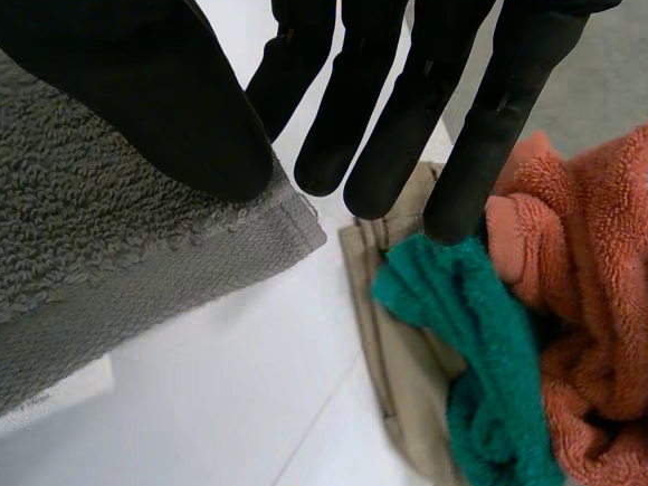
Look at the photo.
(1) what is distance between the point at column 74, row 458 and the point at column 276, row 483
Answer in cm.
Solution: 9.7 cm.
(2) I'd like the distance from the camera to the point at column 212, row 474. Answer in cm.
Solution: 18.0 cm.
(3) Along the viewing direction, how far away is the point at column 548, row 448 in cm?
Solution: 22.2 cm.
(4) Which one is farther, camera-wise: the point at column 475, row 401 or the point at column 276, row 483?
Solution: The point at column 475, row 401.
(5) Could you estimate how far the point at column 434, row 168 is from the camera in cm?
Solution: 30.3 cm.
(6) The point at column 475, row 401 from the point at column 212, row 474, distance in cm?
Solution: 14.8 cm.
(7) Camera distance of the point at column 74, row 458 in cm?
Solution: 14.1 cm.
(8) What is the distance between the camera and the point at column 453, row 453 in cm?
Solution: 26.7 cm.
